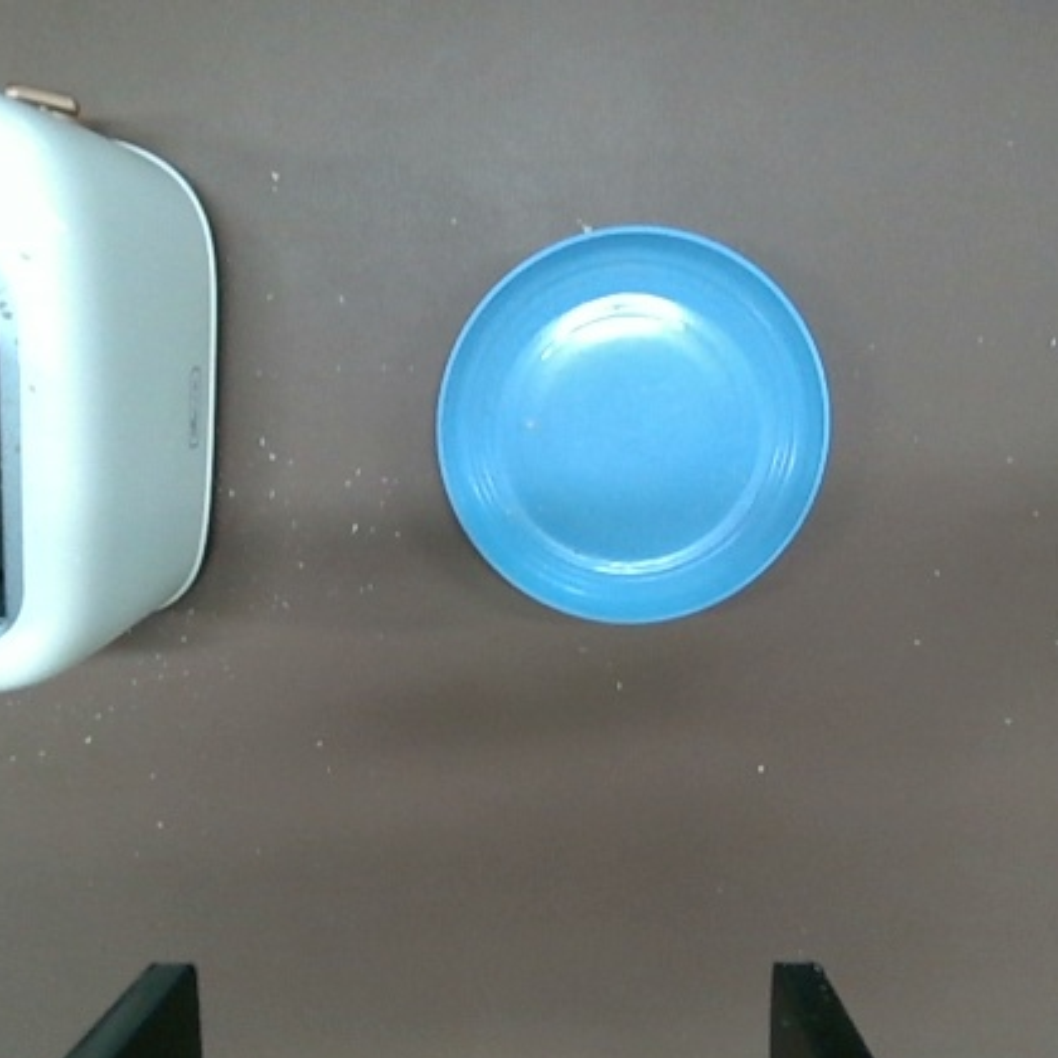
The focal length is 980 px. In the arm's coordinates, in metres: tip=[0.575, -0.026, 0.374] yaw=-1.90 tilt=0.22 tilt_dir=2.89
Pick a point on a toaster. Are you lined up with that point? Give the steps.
Toaster: at (91, 379)
Going straight down, the gripper lands at: (517, 521)
Offset right in the image ≈ -0.151 m
Offset up in the image ≈ 0.088 m
Image right, in the arm's axes = (cos(yaw), sin(yaw)) = (cos(-1.90), sin(-1.90)) = (-0.323, -0.946)
Image up, in the arm's axes = (-sin(yaw), cos(yaw)) = (0.946, -0.323)
Move = offset right × image right + offset up × image up = -0.151 × (-0.323, -0.946) + 0.088 × (0.946, -0.323) = (0.132, 0.114) m
Target = tip + move = (0.575, -0.026) + (0.132, 0.114) = (0.707, 0.088) m
Length of the move = √(0.132² + 0.114²) = 0.174 m
Lined up (within 0.02 m)? 0.174 ≥ 0.02, so no
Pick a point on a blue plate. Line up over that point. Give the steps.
Blue plate: at (633, 421)
Going straight down, the gripper lands at: (517, 521)
Offset right in the image ≈ 0.063 m
Offset up in the image ≈ 0.051 m
Image right, in the arm's axes = (cos(yaw), sin(yaw)) = (cos(-1.90), sin(-1.90)) = (-0.323, -0.946)
Image up, in the arm's axes = (-sin(yaw), cos(yaw)) = (0.946, -0.323)
Move = offset right × image right + offset up × image up = 0.063 × (-0.323, -0.946) + 0.051 × (0.946, -0.323) = (0.028, -0.076) m
Target = tip + move = (0.575, -0.026) + (0.028, -0.076) = (0.603, -0.102) m
Length of the move = √(0.028² + (-0.076)²) = 0.081 m
Lined up before moving (within 0.02 m)? 0.081 ≥ 0.02, so no
